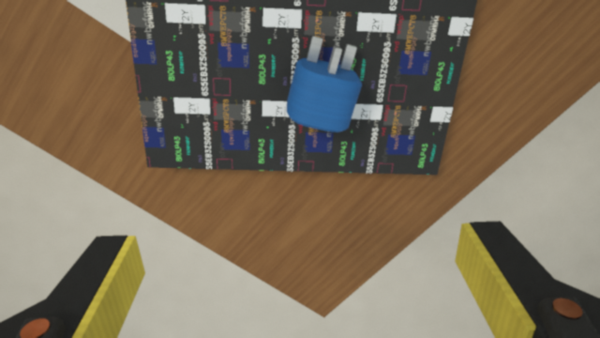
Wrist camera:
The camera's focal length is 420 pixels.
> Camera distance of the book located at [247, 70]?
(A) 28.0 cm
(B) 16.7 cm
(A)
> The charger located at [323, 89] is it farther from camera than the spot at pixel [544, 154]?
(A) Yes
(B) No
(B)
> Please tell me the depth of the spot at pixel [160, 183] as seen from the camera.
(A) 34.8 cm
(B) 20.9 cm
(A)
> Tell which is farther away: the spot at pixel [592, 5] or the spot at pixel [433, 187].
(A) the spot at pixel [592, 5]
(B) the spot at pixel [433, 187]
(B)
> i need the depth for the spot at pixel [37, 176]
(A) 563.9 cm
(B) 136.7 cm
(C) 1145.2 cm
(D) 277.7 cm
(B)
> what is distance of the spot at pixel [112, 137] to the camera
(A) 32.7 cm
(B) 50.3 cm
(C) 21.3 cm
(A)
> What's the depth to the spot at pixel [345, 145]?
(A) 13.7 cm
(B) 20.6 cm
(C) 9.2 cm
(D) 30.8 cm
(D)
